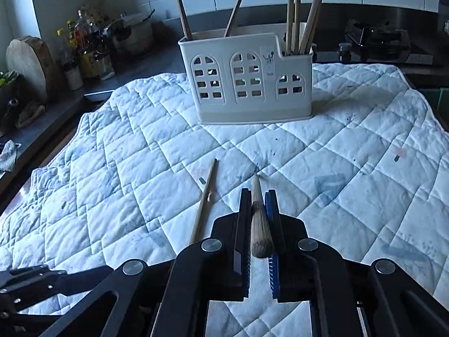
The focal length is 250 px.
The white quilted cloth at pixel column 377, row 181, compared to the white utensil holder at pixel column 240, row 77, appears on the right side in the image.
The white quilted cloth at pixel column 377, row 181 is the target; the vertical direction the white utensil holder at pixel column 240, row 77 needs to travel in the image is down.
